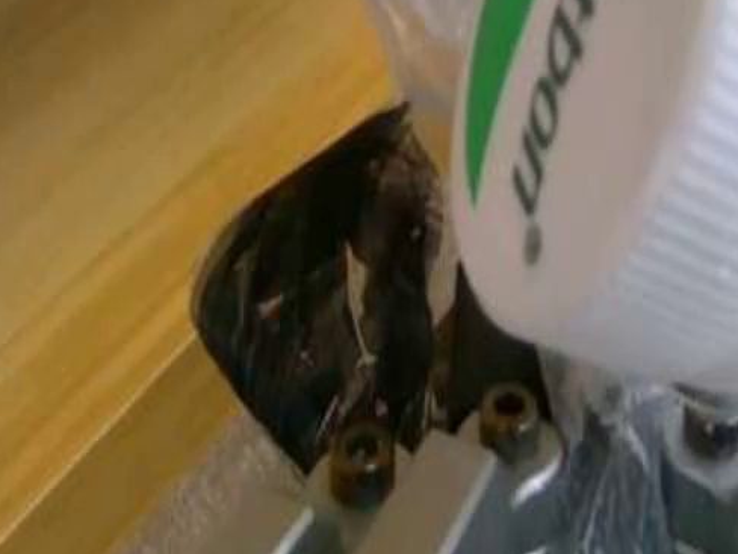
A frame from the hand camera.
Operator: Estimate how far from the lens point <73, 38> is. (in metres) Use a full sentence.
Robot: The scene depth at point <73, 38> is 0.464 m.
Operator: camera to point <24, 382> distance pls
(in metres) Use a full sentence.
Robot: In camera coordinates, point <24, 382> has a depth of 0.383 m.
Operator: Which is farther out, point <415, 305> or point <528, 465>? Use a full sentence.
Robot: Comparing how far point <415, 305> and point <528, 465> are from the camera, the farther is point <415, 305>.
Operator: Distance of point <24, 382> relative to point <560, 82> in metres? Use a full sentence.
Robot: The Euclidean distance from point <560, 82> to point <24, 382> measures 0.349 m.
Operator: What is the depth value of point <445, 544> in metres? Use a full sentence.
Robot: The z-distance from the camera to point <445, 544> is 0.084 m.
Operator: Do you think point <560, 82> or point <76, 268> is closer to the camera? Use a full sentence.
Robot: Comparing point <560, 82> with point <76, 268>, the nearer to the camera is point <560, 82>.
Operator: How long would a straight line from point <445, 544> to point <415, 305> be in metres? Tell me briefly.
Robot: Straight-line distance, point <445, 544> to point <415, 305>: 0.058 m.
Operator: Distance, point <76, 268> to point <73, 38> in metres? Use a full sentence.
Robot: From point <76, 268> to point <73, 38> it is 0.120 m.
